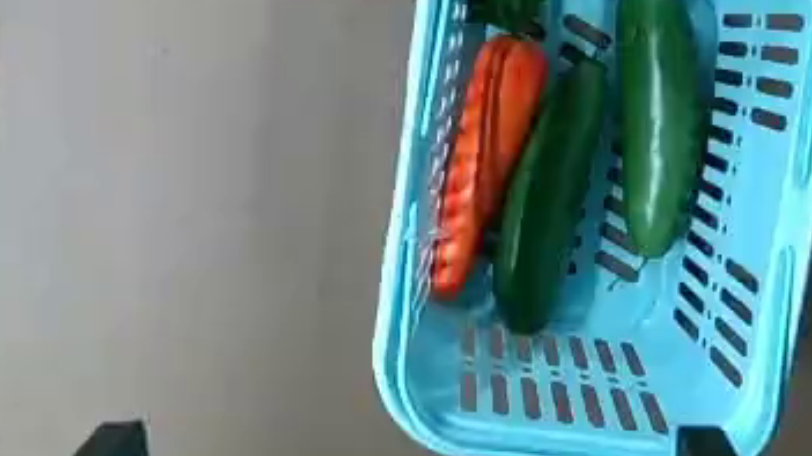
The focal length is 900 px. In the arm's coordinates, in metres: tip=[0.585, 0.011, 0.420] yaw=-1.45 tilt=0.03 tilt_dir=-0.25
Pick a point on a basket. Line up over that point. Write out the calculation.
Basket: at (667, 346)
Spot straight below the gripper: (449, 152)
Offset right in the picture ~ 0.131 m
Offset up in the picture ~ -0.120 m
Picture right, in the arm's axes = (cos(yaw), sin(yaw)) = (cos(-1.45), sin(-1.45)) = (0.121, -0.993)
Picture up, in the arm's axes = (-sin(yaw), cos(yaw)) = (0.993, 0.121)
Move = offset right * picture right + offset up * picture up = 0.131 * (0.121, -0.993) + (-0.120) * (0.993, 0.121) = (-0.103, -0.145) m
New position = tip + move = (0.585, 0.011) + (-0.103, -0.145) = (0.482, -0.134) m
Distance to move = sqrt((-0.103)**2 + (-0.145)**2) = 0.178 m
Lined up to begin with (within 0.02 m)? 0.178 >= 0.02, so no
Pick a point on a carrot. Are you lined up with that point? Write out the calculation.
Carrot: at (507, 75)
Spot straight below the gripper: (449, 152)
Offset right in the picture ~ 0.034 m
Offset up in the picture ~ 0.046 m
Picture right, in the arm's axes = (cos(yaw), sin(yaw)) = (cos(-1.45), sin(-1.45)) = (0.121, -0.993)
Picture up, in the arm's axes = (-sin(yaw), cos(yaw)) = (0.993, 0.121)
Move = offset right * picture right + offset up * picture up = 0.034 * (0.121, -0.993) + 0.046 * (0.993, 0.121) = (0.050, -0.028) m
New position = tip + move = (0.585, 0.011) + (0.050, -0.028) = (0.635, -0.017) m
Distance to move = sqrt(0.050**2 + (-0.028)**2) = 0.057 m
Lined up (within 0.02 m)? 0.057 >= 0.02, so no
